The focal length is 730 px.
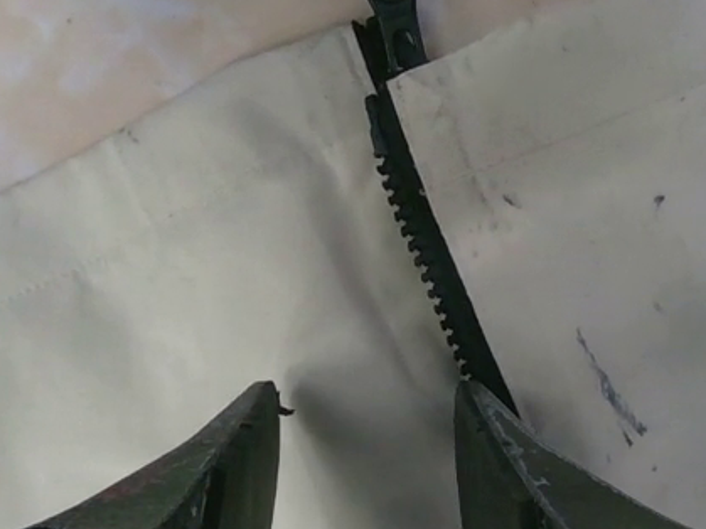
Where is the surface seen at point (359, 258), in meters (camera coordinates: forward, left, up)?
(0.162, -0.002, 0.001)

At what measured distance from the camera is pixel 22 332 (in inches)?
7.14

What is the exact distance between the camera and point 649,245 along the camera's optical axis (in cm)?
14.3

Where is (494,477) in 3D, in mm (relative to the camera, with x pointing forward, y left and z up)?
(94, -19, -28)

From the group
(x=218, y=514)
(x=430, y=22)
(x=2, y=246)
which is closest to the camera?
(x=218, y=514)

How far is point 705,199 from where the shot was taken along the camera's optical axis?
14.1cm

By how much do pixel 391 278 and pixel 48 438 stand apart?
9.3 centimetres

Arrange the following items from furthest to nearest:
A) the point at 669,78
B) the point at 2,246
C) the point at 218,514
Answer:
the point at 2,246, the point at 669,78, the point at 218,514

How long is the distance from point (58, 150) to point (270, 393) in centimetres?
8.8

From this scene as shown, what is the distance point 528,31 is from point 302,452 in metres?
0.101

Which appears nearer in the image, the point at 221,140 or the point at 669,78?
the point at 669,78

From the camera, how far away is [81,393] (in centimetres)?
17.7

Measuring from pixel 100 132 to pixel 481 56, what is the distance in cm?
9.3

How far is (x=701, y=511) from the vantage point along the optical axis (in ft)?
0.462

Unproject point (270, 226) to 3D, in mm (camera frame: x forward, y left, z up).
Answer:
(168, 19, 8)

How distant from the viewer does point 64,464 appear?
176 mm

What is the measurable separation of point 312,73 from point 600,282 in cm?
7.8

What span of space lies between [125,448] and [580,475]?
0.384 ft

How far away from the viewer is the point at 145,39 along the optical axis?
6.95 inches

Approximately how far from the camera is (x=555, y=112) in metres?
0.142

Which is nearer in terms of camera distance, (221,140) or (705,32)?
(705,32)

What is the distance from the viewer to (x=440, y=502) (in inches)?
6.13

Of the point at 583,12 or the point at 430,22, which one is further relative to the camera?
the point at 430,22
